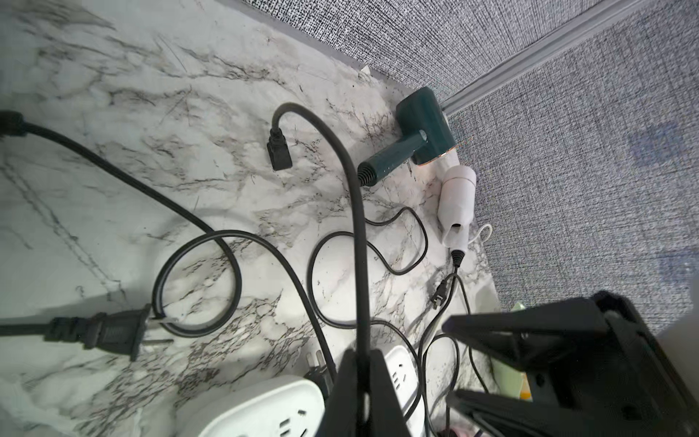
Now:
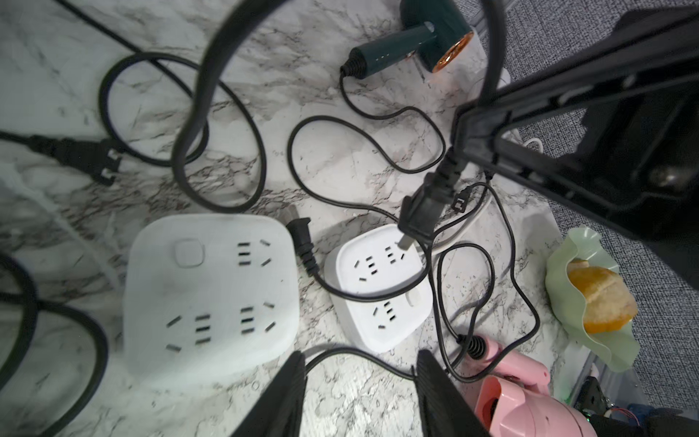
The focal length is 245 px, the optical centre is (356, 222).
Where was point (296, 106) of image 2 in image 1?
[314, 224]
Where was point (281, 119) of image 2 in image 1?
[302, 243]
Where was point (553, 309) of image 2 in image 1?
[494, 376]
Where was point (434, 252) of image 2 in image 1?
[422, 355]
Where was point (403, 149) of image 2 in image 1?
[397, 249]
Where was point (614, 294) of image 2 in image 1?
hidden
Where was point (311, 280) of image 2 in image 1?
hidden
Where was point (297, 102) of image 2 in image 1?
[315, 220]
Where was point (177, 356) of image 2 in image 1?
out of view
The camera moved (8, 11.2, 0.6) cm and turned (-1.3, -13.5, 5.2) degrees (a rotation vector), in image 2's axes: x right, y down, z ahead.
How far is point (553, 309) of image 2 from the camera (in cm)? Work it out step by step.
Match in image 1: (494, 376)
Lens distortion: small, but non-square pixels can throw off triangulation
Depth ≈ 41.3 cm
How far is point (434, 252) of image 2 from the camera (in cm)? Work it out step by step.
Match in image 1: (422, 355)
Lens distortion: small, but non-square pixels can throw off triangulation
Depth ≈ 29.2 cm
